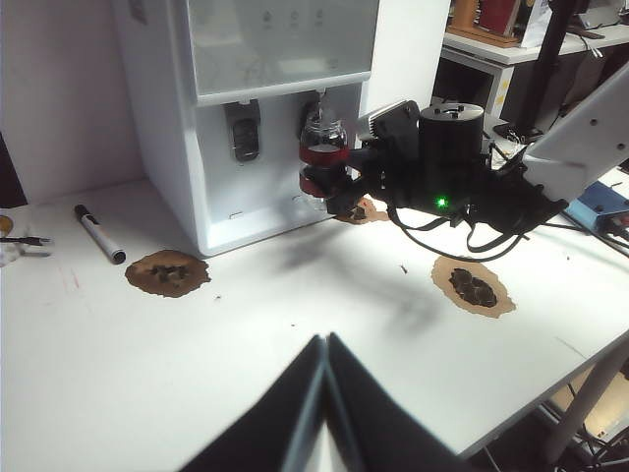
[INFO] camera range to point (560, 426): 980 mm
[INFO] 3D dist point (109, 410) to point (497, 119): 1021 mm
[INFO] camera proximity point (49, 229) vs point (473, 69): Point (49, 229)
